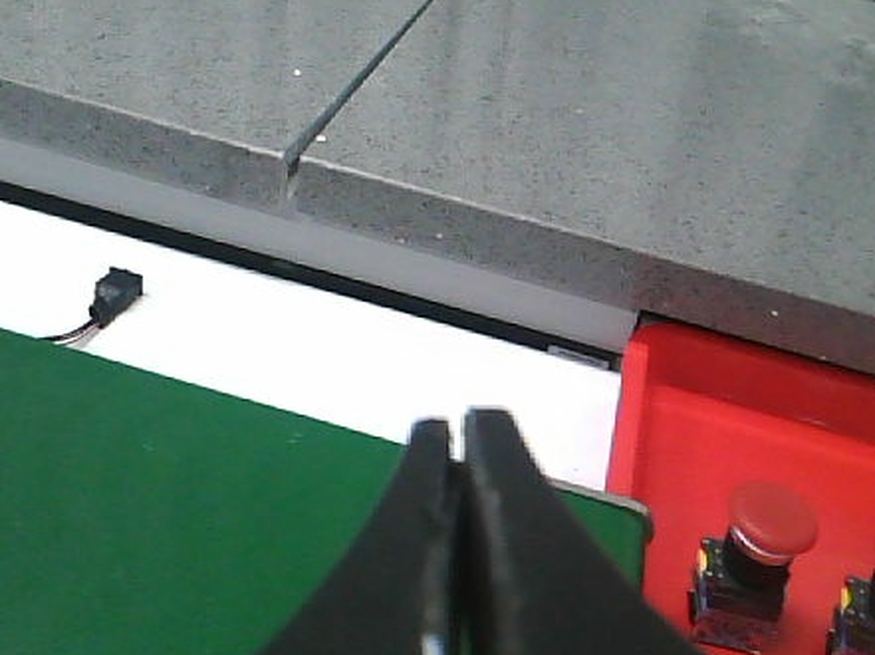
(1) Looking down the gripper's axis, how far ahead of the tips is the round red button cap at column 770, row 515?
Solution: 25.2 centimetres
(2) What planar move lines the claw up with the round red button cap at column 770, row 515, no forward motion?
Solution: right by 13.0 centimetres and down by 19.3 centimetres
